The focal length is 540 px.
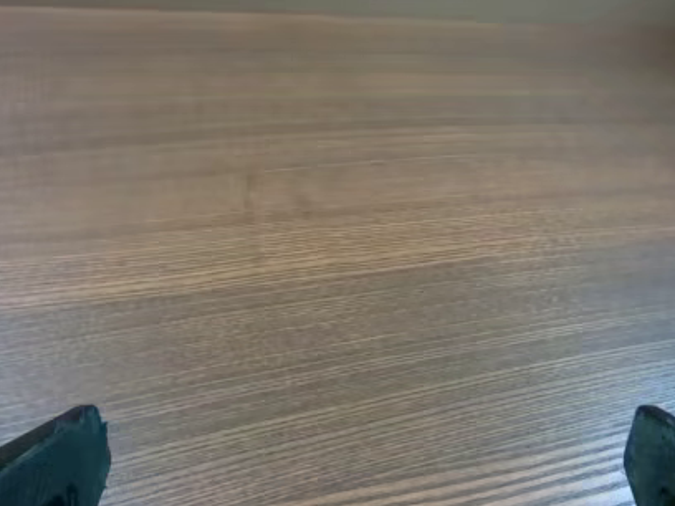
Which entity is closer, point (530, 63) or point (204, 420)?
point (204, 420)

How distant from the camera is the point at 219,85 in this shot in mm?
451

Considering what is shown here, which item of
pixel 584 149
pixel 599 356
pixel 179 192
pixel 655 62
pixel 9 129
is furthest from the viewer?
pixel 655 62

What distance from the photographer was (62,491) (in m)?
0.086

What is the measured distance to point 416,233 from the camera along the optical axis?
348mm

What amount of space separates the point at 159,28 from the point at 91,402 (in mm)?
389

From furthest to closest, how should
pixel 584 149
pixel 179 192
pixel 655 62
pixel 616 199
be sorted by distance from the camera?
pixel 655 62 > pixel 584 149 > pixel 616 199 > pixel 179 192

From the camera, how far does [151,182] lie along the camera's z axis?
1.164ft

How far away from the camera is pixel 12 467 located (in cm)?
7.5

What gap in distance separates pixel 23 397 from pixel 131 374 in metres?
0.044

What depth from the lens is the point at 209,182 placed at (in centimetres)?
36.1

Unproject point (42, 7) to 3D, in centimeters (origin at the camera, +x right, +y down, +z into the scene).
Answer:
(-27.6, -23.1, 51.4)

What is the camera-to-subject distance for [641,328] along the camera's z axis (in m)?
0.311

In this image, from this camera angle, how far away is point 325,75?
1.593 ft

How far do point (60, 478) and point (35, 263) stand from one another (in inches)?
9.68

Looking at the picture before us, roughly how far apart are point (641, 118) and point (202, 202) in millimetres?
427

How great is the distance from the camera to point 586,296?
324 millimetres

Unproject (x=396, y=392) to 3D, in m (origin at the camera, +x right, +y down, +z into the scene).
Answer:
(0.029, 0.069, 0.264)

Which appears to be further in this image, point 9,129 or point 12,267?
point 9,129

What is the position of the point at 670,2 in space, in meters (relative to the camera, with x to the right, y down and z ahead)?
(0.447, -0.336, 0.680)

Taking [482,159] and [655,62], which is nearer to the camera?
[482,159]

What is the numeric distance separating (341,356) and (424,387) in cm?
4.4

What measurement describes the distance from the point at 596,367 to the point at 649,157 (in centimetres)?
25.8
